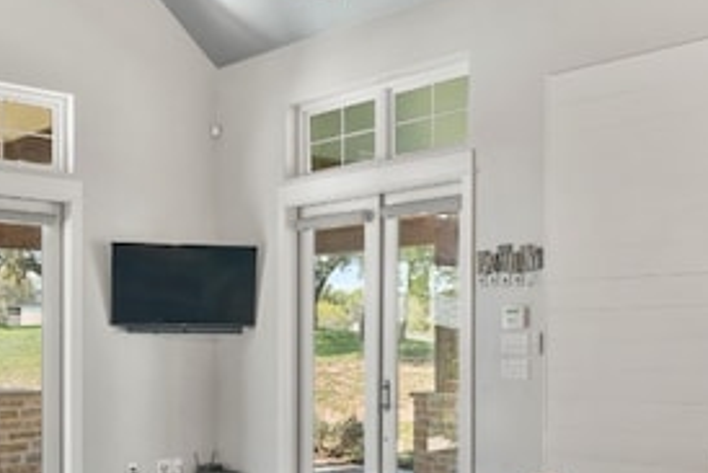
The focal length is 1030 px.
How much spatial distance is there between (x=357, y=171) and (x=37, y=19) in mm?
2420

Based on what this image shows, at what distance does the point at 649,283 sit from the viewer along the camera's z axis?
17.2ft

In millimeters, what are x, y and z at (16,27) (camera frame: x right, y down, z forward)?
(-2256, -1384, 7296)

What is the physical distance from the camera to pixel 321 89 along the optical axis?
7542 millimetres

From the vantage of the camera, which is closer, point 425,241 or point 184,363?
point 425,241

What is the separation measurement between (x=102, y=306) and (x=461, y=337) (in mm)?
2763

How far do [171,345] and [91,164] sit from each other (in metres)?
1.45

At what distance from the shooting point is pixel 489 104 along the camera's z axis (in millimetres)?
6263

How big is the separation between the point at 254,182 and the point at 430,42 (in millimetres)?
1975

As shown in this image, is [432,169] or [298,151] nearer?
[432,169]

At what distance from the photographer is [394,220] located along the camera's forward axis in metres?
7.01

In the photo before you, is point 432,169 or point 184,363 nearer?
point 432,169

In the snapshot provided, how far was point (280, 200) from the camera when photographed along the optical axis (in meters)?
7.80

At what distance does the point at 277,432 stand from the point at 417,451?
1.26 metres

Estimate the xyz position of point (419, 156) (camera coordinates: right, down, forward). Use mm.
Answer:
(429, -504, 6703)

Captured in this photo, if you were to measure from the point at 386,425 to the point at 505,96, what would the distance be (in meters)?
2.34

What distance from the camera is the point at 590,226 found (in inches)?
219

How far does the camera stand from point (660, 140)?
17.4 feet

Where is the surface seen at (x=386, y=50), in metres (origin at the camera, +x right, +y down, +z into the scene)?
(0.22, -1.22, 7.05)

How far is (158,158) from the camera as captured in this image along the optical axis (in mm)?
7999

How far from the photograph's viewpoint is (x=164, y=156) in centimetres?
803
